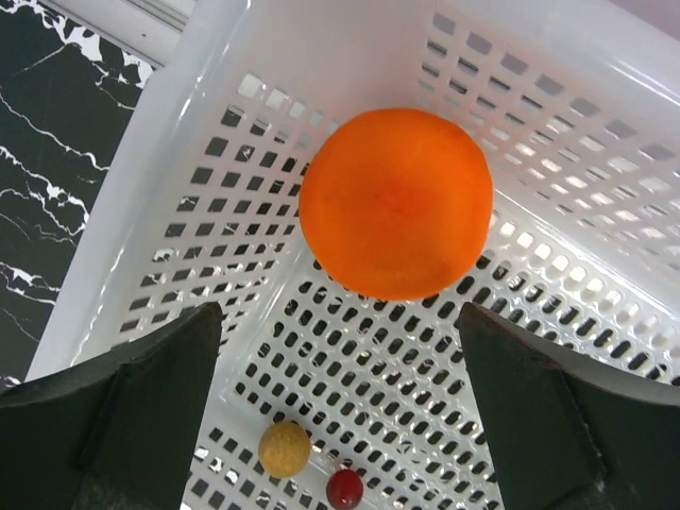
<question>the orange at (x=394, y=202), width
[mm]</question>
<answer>70 millimetres.</answer>
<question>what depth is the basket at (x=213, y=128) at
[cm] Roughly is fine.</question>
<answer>12 centimetres.</answer>
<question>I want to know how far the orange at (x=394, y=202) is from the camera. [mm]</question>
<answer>145 millimetres.</answer>
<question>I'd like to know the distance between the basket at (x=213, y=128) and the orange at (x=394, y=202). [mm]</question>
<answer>64 millimetres.</answer>
